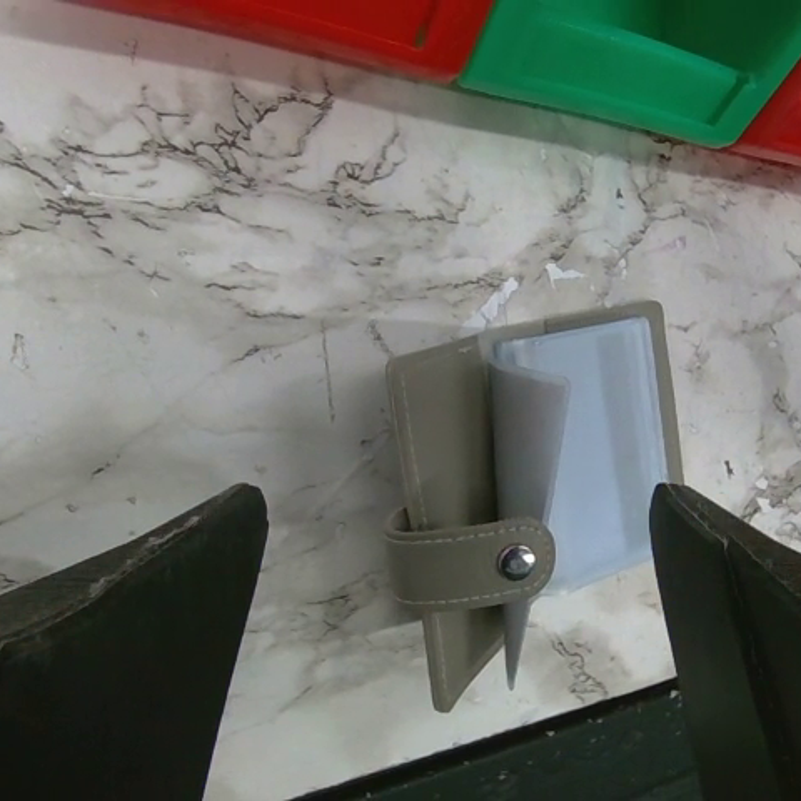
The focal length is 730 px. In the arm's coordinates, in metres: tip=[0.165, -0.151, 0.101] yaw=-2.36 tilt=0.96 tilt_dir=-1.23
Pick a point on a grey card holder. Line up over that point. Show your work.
Grey card holder: at (441, 451)
Spot straight below the gripper: (313, 459)
Offset right in the picture ≈ 0.017 m
Offset up in the picture ≈ 0.006 m
Picture right, in the arm's axes = (cos(yaw), sin(yaw)) = (cos(-2.36), sin(-2.36)) = (-0.710, -0.704)
Picture up, in the arm's axes = (-sin(yaw), cos(yaw)) = (0.704, -0.710)
Move = offset right × picture right + offset up × picture up = 0.017 × (-0.710, -0.704) + 0.006 × (0.704, -0.710) = (-0.008, -0.016) m
New position = tip + move = (0.165, -0.151) + (-0.008, -0.016) = (0.157, -0.167) m
Length of the move = √((-0.008)² + (-0.016)²) = 0.018 m
Already lined up (within 0.02 m)? 0.018 < 0.02, so yes
